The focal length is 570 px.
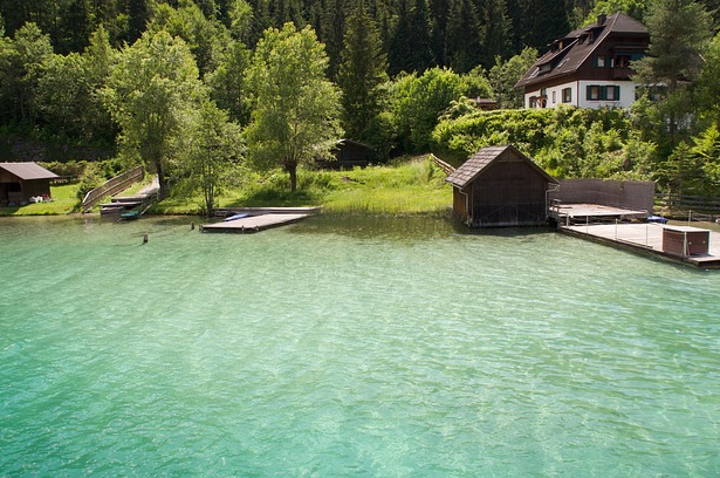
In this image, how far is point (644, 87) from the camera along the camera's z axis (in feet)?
166

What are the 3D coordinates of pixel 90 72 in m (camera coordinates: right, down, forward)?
(-35.91, -22.24, 75.43)

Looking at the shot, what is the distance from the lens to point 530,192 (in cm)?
3459

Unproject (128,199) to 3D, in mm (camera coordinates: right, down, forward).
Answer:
(-20119, -3401, 49026)

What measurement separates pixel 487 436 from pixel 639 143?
40.3 meters

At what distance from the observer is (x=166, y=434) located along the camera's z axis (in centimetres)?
1102

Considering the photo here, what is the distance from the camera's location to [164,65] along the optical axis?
5056cm

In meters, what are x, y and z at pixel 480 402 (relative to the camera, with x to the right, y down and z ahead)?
(2.56, 3.47, 11.99)

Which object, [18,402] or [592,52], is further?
[592,52]

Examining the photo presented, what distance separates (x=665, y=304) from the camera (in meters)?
18.3

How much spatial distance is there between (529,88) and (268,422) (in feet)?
207

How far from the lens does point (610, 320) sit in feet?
55.4

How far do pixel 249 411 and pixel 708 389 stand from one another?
9.88m

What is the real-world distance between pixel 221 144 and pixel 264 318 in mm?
27022

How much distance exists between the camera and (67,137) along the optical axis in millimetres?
73729

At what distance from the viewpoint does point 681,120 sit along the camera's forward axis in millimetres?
43959

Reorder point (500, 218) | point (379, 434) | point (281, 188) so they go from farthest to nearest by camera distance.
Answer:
point (281, 188) > point (500, 218) > point (379, 434)

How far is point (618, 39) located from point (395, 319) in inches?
1934

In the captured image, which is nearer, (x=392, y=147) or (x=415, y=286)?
(x=415, y=286)

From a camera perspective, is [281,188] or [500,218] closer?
[500,218]

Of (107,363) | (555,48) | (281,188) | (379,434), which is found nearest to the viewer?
(379,434)

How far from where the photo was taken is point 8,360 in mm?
15041

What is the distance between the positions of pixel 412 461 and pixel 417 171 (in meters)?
43.5
